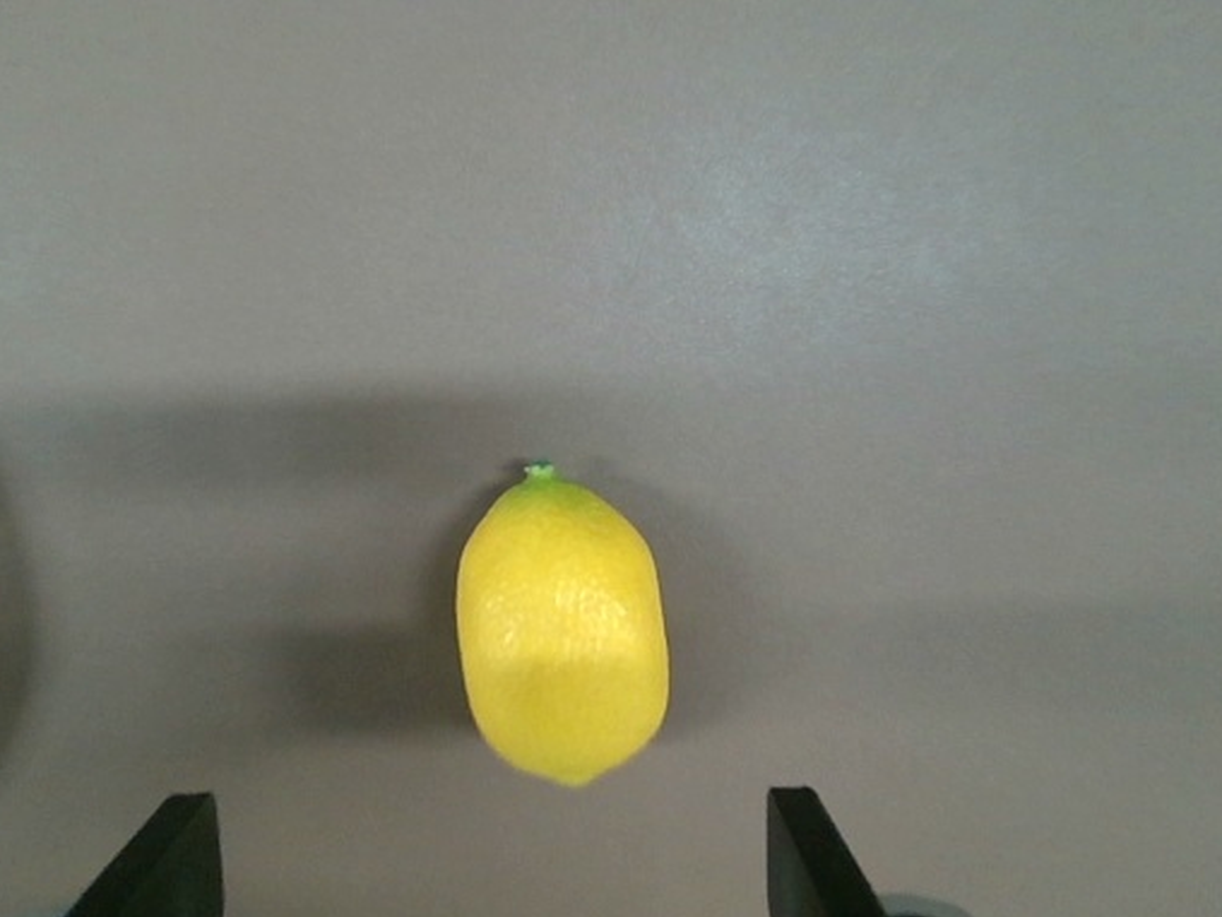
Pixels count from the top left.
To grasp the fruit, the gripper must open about 58 mm.
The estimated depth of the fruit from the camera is 247 mm.
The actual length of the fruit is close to 96 mm.
